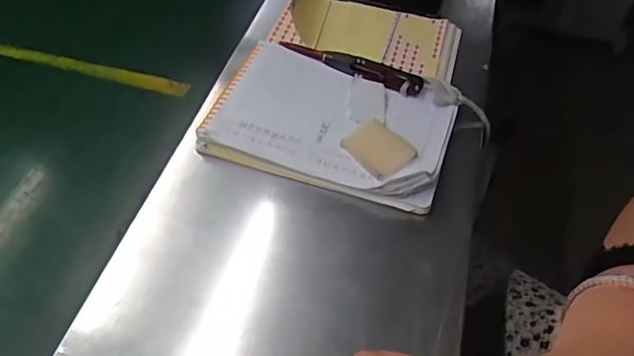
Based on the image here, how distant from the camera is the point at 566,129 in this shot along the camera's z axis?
157.9 centimetres

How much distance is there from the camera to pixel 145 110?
534 mm

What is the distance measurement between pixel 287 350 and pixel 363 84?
259 mm

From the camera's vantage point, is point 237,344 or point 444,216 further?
point 444,216

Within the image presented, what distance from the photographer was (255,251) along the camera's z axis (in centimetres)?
39.9

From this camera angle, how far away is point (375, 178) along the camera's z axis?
433 mm

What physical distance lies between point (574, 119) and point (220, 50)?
1.083m

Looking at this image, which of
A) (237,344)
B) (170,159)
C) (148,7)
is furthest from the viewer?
(148,7)

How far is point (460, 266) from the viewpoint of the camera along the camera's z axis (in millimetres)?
399

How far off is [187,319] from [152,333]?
25 mm

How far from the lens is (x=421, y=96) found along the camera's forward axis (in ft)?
1.631

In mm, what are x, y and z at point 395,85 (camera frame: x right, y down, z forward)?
(75, -89, 503)

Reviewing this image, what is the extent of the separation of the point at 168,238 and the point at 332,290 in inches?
5.25

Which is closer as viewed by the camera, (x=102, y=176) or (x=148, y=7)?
(x=102, y=176)

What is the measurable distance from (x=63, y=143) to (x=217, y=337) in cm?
25.9

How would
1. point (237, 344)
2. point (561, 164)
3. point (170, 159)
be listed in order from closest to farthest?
point (237, 344)
point (170, 159)
point (561, 164)

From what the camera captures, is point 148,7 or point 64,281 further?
point 148,7

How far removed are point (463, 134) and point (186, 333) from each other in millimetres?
317

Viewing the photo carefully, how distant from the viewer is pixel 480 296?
0.541 meters

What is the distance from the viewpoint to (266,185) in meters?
0.439

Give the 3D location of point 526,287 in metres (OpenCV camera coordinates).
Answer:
(0.213, 0.111, 0.533)

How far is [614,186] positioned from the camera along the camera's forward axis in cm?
183.6

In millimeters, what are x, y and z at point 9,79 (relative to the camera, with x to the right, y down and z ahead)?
(-311, -100, 531)
